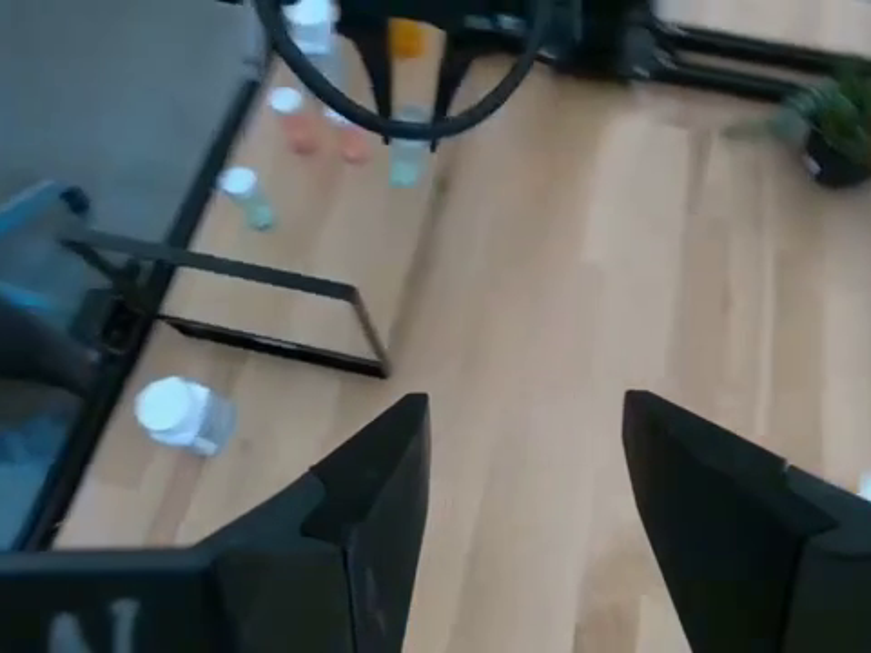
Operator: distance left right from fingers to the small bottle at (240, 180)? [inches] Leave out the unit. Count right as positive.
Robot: -8.1
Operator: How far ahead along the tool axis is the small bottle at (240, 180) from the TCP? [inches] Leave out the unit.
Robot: 15.5
